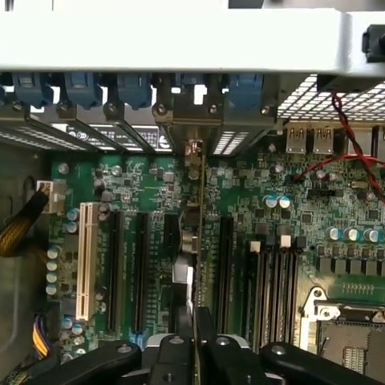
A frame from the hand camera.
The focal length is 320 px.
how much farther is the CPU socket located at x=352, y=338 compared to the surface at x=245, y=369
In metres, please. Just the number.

0.144

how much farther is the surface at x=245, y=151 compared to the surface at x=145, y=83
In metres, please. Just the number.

0.099

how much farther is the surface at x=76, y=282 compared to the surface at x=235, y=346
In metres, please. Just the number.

0.132

